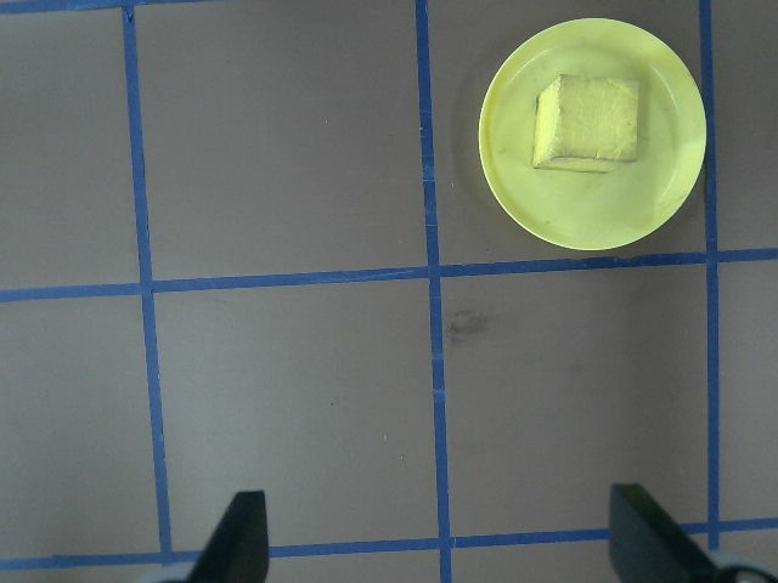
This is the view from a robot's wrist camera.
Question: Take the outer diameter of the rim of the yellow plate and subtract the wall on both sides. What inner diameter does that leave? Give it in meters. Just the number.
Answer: 0.174

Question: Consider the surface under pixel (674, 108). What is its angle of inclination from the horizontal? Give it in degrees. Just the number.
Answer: 29

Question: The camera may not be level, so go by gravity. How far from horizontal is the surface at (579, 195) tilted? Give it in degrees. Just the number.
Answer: 2

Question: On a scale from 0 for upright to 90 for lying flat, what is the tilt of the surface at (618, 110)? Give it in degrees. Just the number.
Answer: 88

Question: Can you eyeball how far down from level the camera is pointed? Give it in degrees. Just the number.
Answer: 86

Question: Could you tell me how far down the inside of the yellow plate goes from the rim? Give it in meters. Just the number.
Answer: 0.015

